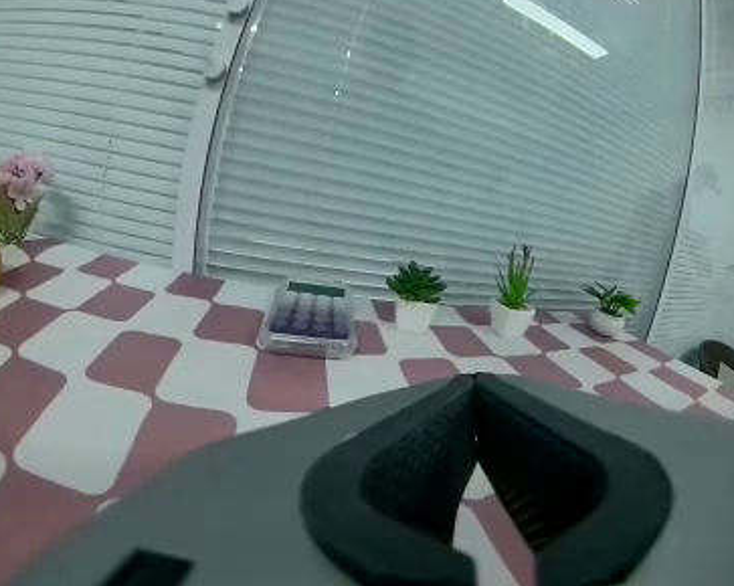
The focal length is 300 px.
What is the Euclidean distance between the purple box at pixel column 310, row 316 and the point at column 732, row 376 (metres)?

1.567 m.

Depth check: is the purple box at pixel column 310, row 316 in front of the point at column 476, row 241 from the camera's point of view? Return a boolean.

True

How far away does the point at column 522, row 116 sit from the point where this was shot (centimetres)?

41.9 cm.

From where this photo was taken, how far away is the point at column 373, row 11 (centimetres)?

34.9 cm.

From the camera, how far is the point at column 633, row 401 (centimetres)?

26.1 cm.

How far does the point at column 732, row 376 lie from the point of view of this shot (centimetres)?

69.0 cm.

